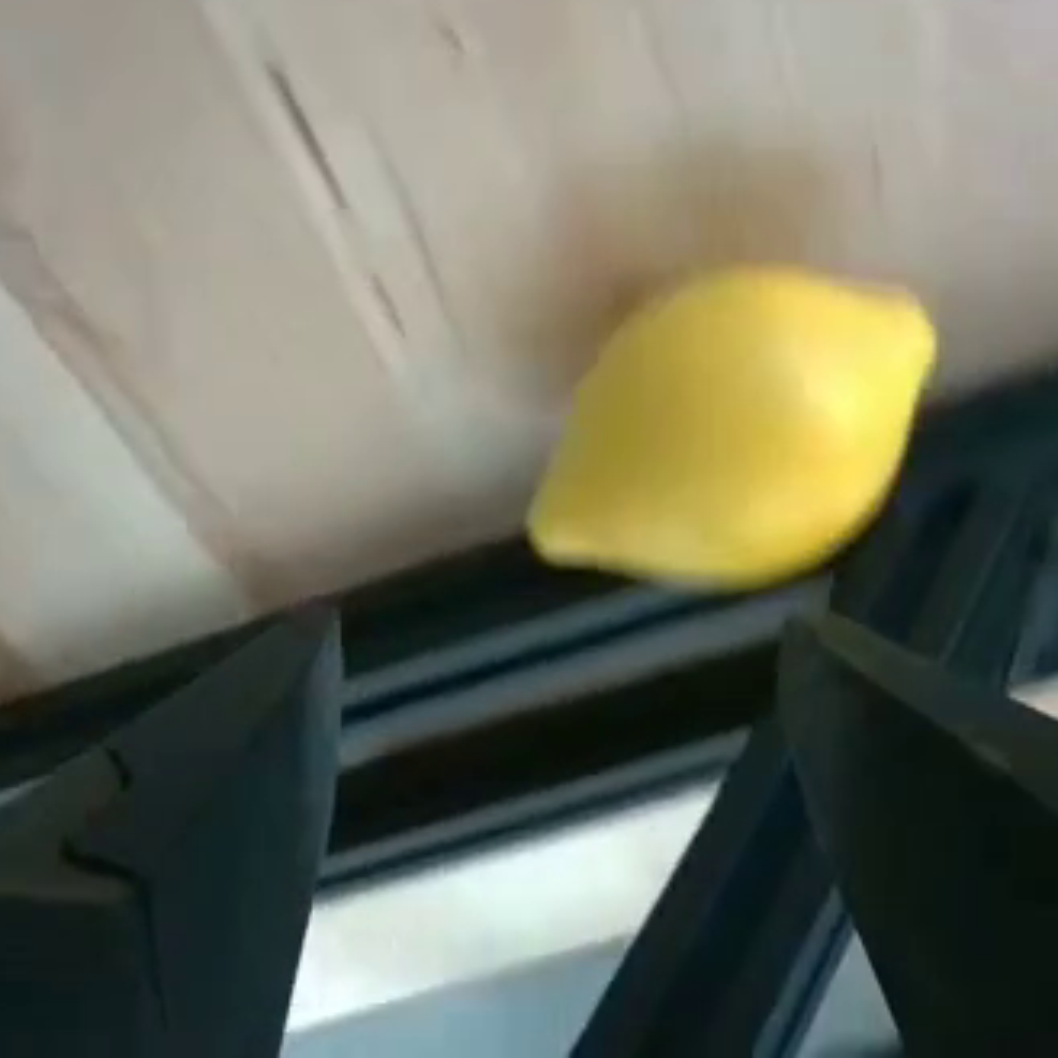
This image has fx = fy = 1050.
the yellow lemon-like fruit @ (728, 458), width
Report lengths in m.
0.050

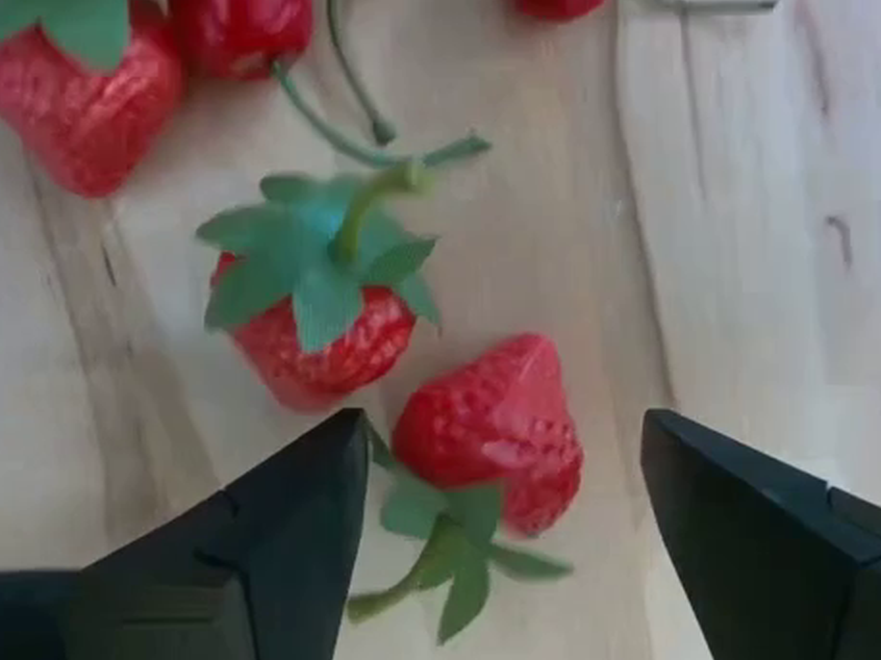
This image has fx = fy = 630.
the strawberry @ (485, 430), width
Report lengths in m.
0.028

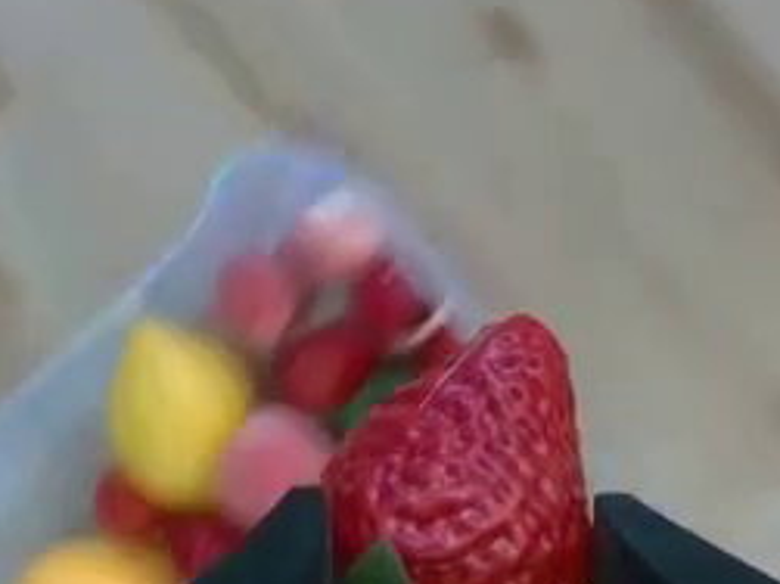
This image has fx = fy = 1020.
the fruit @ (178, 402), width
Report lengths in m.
0.037

